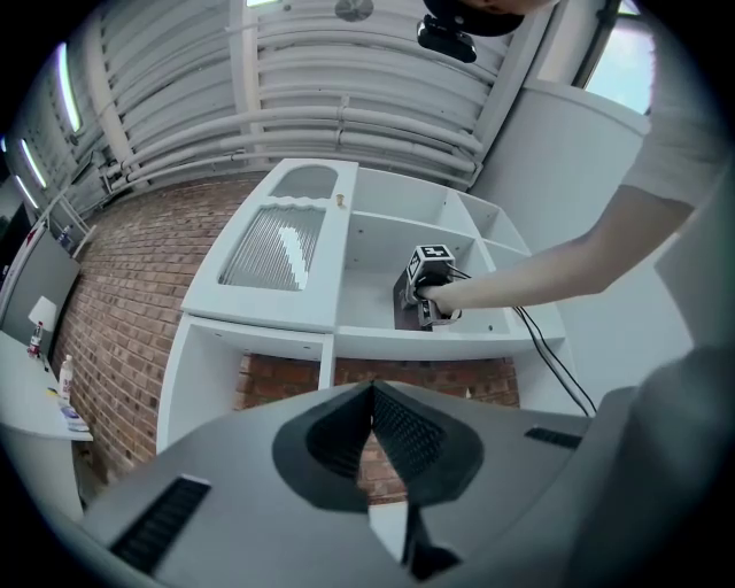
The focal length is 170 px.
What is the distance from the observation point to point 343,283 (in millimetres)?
597

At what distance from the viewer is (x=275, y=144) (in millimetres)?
931

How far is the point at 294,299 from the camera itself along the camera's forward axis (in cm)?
26.9

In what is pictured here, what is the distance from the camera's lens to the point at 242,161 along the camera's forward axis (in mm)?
1014

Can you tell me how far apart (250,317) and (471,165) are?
153.7cm

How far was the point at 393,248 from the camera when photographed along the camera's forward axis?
0.534 m

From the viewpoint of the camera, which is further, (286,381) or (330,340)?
(286,381)

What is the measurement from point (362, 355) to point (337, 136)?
4.257 feet

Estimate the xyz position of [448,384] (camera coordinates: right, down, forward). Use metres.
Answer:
(0.281, 0.318, 0.541)

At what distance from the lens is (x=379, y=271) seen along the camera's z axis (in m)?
0.634

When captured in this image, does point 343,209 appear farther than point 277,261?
Yes

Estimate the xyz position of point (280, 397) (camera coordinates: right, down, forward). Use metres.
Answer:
(-0.263, 0.311, 0.442)

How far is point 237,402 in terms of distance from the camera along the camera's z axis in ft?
1.332

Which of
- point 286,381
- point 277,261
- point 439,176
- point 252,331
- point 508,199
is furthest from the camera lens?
point 439,176

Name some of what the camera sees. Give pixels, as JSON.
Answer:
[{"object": "book", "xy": [404, 302]}]

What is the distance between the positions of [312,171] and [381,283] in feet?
1.529

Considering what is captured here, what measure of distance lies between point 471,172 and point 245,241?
148.5 centimetres

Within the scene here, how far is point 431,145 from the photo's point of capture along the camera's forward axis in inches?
44.17
